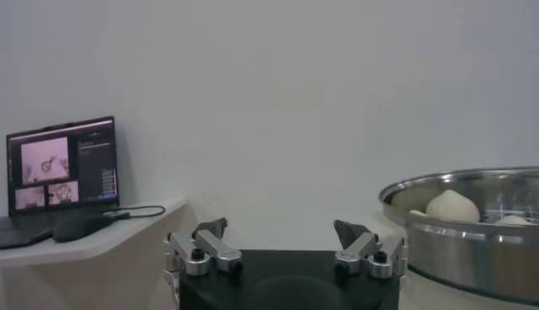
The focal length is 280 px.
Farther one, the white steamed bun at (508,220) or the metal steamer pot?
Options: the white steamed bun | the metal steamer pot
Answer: the white steamed bun
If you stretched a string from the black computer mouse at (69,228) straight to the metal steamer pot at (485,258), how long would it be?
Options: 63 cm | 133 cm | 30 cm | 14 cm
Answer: 63 cm
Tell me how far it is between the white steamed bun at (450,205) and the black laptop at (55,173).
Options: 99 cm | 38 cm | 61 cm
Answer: 99 cm
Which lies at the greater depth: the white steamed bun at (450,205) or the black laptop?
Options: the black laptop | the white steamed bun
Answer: the black laptop
